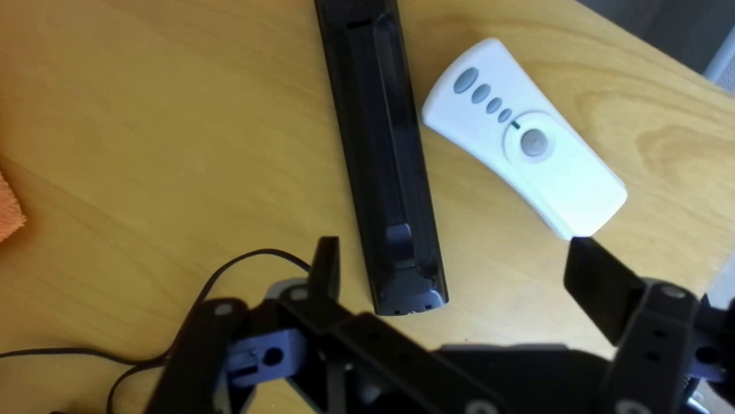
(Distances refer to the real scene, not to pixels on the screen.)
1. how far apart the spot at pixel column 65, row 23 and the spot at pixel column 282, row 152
~16.0 centimeters
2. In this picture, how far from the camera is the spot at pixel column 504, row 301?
~28.3 centimeters
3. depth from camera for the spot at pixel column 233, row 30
~26.8 centimeters
